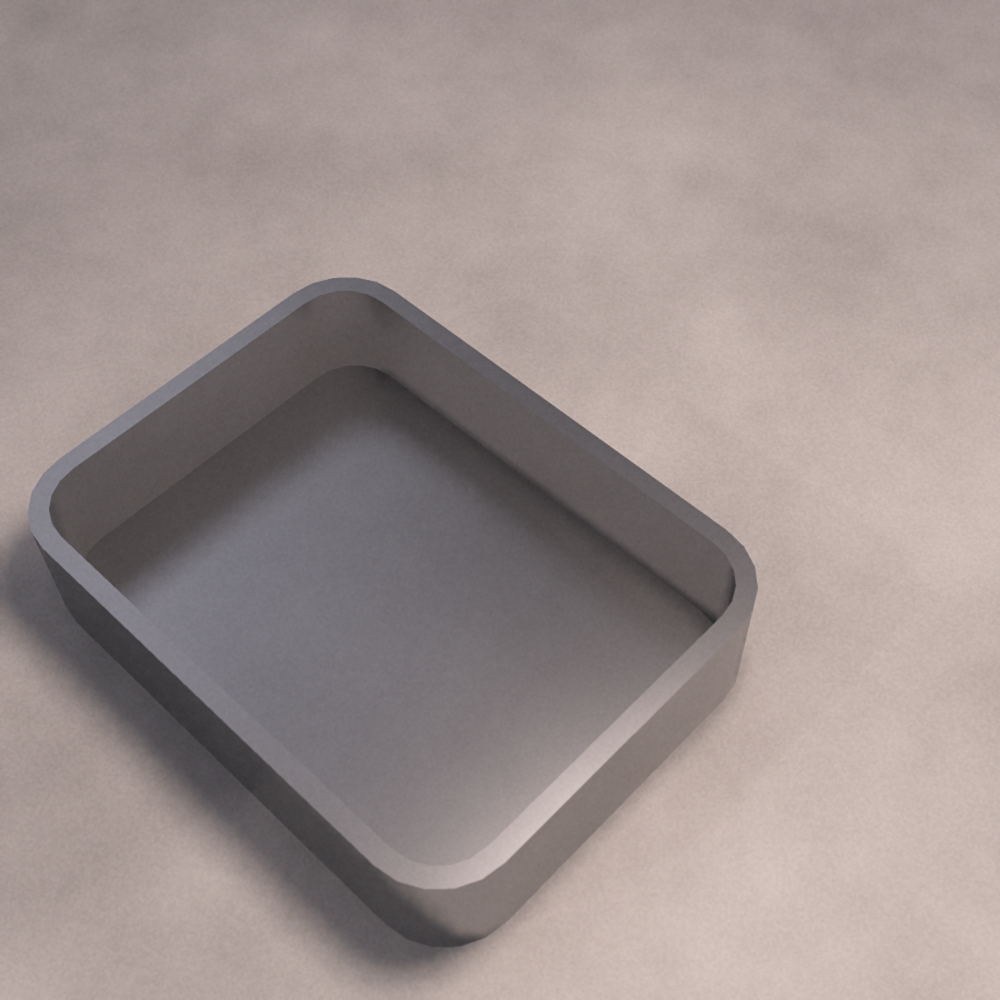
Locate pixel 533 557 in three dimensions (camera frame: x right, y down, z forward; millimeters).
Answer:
(7, 12, 309)

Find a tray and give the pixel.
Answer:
[398, 599]

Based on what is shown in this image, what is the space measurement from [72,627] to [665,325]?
150 millimetres

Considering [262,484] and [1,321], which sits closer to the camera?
[262,484]

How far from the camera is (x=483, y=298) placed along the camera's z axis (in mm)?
357

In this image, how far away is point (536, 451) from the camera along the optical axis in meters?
0.310

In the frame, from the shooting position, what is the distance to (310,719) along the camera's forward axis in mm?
287

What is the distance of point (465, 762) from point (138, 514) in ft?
0.299

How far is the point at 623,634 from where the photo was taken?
29.8cm

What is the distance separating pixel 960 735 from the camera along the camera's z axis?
28.7 centimetres

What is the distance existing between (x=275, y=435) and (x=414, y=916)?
0.119 meters

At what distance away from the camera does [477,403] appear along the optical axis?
0.316m

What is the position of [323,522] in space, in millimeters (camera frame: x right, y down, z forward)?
(-37, 5, 315)

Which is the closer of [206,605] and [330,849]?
[330,849]

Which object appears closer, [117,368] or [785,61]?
[117,368]

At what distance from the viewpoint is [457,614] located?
301 millimetres

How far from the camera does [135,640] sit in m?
0.272

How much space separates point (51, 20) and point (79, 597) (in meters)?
0.211
